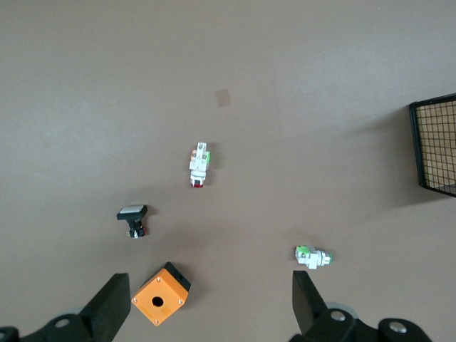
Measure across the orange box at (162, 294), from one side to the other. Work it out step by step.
Actual span ≈ 7.5 cm
Edge pixels: (149, 280), (176, 309)
Span in the image = √((176 − 149)² + (309 − 280)²) = 40 px
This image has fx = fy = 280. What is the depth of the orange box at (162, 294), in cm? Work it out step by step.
Depth = focal length × actual span ÷ span in the image = 280 × 7.5 ÷ 40 = 52.5 cm
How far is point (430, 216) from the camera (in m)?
0.52
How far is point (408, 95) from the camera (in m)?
0.49
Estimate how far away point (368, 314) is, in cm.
56.1
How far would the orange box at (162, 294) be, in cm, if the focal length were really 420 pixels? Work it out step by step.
Depth = focal length × actual span ÷ span in the image = 420 × 7.5 ÷ 40 = 78.8 cm
